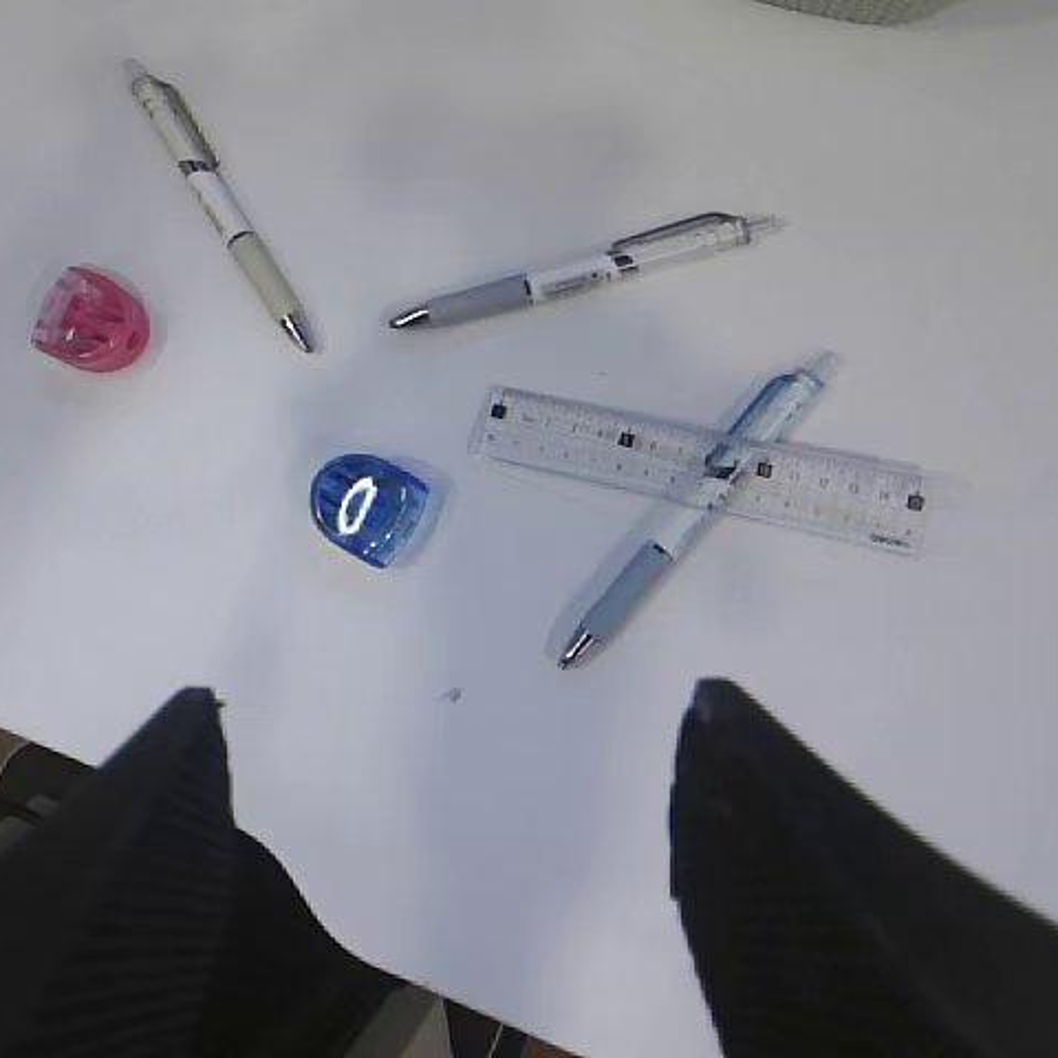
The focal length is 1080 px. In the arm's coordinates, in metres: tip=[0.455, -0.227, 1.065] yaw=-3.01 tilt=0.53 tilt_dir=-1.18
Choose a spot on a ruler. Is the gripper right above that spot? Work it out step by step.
Ruler: pixel (869, 501)
Going straight down, the gripper lands at: (543, 618)
Gap right in the picture ~ 0.114 m
Gap up in the picture ~ 0.040 m
Picture right, in the arm's axes = (cos(yaw), sin(yaw)) = (cos(-3.01), sin(-3.01)) = (-0.991, -0.131)
Picture up, in the arm's axes = (-sin(yaw), cos(yaw)) = (0.131, -0.991)
Move = gap right * picture right + gap up * picture up = 0.114 * (-0.991, -0.131) + 0.040 * (0.131, -0.991) = (-0.108, -0.055) m
Target = tip + move = (0.455, -0.227) + (-0.108, -0.055) = (0.347, -0.282) m
Length of the move = sqrt((-0.108)**2 + (-0.055)**2) = 0.121 m
Lined up (within 0.02 m)? 0.121 >= 0.02, so no
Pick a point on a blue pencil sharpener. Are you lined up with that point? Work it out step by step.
Blue pencil sharpener: pixel (369, 501)
Going straight down, the gripper lands at: (543, 618)
Gap right in the picture ~ -0.062 m
Gap up in the picture ~ 0.043 m
Picture right, in the arm's axes = (cos(yaw), sin(yaw)) = (cos(-3.01), sin(-3.01)) = (-0.991, -0.131)
Picture up, in the arm's axes = (-sin(yaw), cos(yaw)) = (0.131, -0.991)
Move = gap right * picture right + gap up * picture up = -0.062 * (-0.991, -0.131) + 0.043 * (0.131, -0.991) = (0.067, -0.034) m
Target = tip + move = (0.455, -0.227) + (0.067, -0.034) = (0.522, -0.261) m
Length of the move = sqrt(0.067**2 + (-0.034)**2) = 0.075 m
Lined up (within 0.02 m)? 0.075 >= 0.02, so no
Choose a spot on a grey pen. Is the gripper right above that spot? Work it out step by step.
Grey pen: pixel (157, 98)
Going straight down, the gripper lands at: (543, 618)
Gap right in the picture ~ -0.154 m
Gap up in the picture ~ 0.211 m
Picture right, in the arm's axes = (cos(yaw), sin(yaw)) = (cos(-3.01), sin(-3.01)) = (-0.991, -0.131)
Picture up, in the arm's axes = (-sin(yaw), cos(yaw)) = (0.131, -0.991)
Move = gap right * picture right + gap up * picture up = -0.154 * (-0.991, -0.131) + 0.211 * (0.131, -0.991) = (0.180, -0.189) m
Target = tip + move = (0.455, -0.227) + (0.180, -0.189) = (0.635, -0.416) m
Length of the move = sqrt(0.180**2 + (-0.189)**2) = 0.261 m
Lined up (within 0.02 m)? 0.261 >= 0.02, so no
